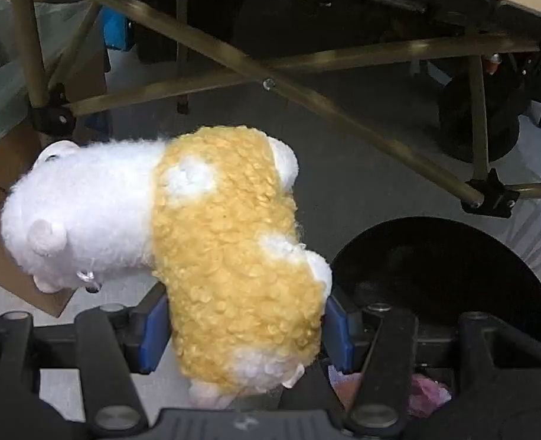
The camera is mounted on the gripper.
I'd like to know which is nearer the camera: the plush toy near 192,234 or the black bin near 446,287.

plush toy

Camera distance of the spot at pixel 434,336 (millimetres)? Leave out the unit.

94

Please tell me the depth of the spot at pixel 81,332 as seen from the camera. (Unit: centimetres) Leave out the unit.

8.8

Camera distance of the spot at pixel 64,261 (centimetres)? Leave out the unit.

13.8

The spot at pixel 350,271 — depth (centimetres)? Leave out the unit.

37.1

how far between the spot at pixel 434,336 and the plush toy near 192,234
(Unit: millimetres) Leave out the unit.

75

